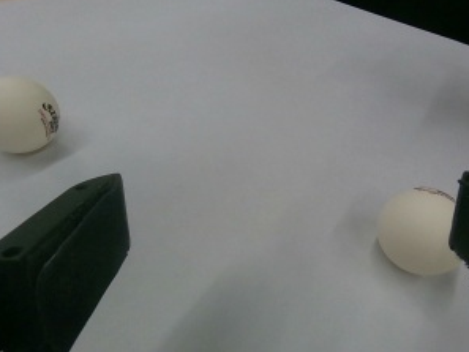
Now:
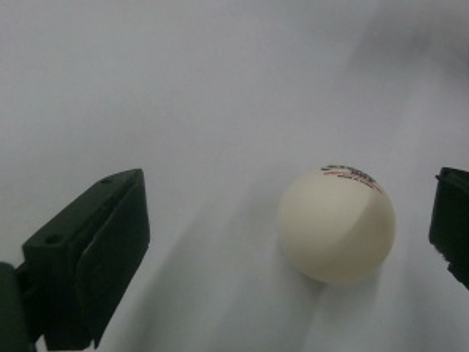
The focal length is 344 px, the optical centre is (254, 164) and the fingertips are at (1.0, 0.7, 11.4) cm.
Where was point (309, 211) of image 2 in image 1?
[408, 216]
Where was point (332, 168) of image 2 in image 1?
[422, 187]
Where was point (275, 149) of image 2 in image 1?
[367, 179]
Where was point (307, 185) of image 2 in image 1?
[403, 198]
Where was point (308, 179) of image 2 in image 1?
[404, 194]
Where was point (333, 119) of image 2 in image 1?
[412, 161]
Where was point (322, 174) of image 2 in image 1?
[416, 191]
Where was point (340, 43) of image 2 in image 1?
[416, 105]
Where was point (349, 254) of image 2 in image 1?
[440, 249]
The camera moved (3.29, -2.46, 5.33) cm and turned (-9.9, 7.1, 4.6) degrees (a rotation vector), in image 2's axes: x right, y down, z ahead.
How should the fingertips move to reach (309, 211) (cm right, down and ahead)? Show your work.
Match in image 1: (408, 216)
Lens distortion: small
Without the rotation = (408, 216) rotated by (9.9, -7.1, -4.6) degrees = (359, 145)
Shift in y = 145 - 211 = -66 px
Pixels from centre = 145 - 164 = -19 px
Depth = (focal length * move down - pixels from centre * move ahead) / shift = (344 * (-2.46) - (-19) * 5.33) / (-66) = (-846.24 - (-101.27)) / (-66) = -744.97 / (-66) = 11.3 cm
Right of the camera = (x - centre x) * depth / focal length = (309 - 254) * 11.3 / 344 = 1.8 cm
Down from the camera = (y - centre y) * depth / focal length = (211 - 164) * 11.3 / 344 = 1.5 cm
From the fingertips = (right, down, depth) - fingertips = (1.8, 1.5, 11.3) - (1.0, 0.7, 11.4) = (0.8, 0.8, -0.1) cm
Would closing now pinch that exact spot? yes
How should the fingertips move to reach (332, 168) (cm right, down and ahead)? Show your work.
Match in image 1: (422, 187)
Lens distortion: small
Without the rotation = (422, 187) rotated by (9.9, -7.1, -4.6) degrees = (372, 116)
Shift in y = 116 - 168 = -52 px
Pixels from centre = 116 - 164 = -48 px
Depth = (focal length * move down - pixels from centre * move ahead) / shift = (344 * (-2.46) - (-48) * 5.33) / (-52) = (-846.24 - (-255.84)) / (-52) = -590.4 / (-52) = 11.4 cm
Right of the camera = (x - centre x) * depth / focal length = (332 - 254) * 11.4 / 344 = 2.6 cm
Down from the camera = (y - centre y) * depth / focal length = (168 - 164) * 11.4 / 344 = 0.1 cm
From the fingertips = (right, down, depth) - fingertips = (2.6, 0.1, 11.4) - (1.0, 0.7, 11.4) = (1.6, -0.6, 0.0) cm
Would closing now pinch that exact spot? yes
